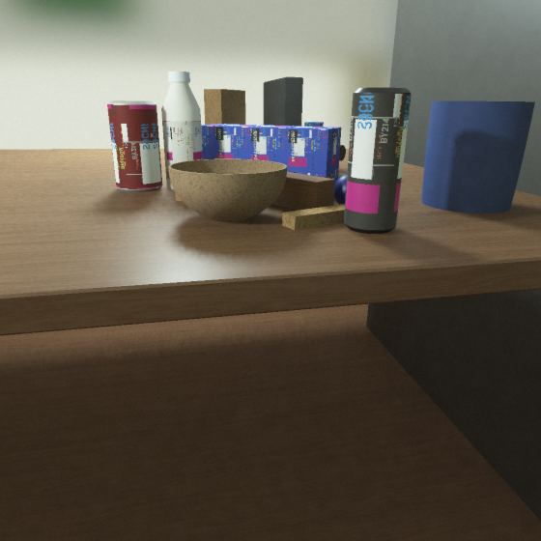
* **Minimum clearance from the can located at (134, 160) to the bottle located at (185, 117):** 0.007 m
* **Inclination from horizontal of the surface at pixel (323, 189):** 90 degrees
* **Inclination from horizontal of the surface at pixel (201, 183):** 85 degrees
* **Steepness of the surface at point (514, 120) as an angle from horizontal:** 90 degrees
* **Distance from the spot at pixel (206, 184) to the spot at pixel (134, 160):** 0.236 m
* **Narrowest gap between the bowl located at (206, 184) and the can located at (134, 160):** 0.129 m
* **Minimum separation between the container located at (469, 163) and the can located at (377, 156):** 0.113 m
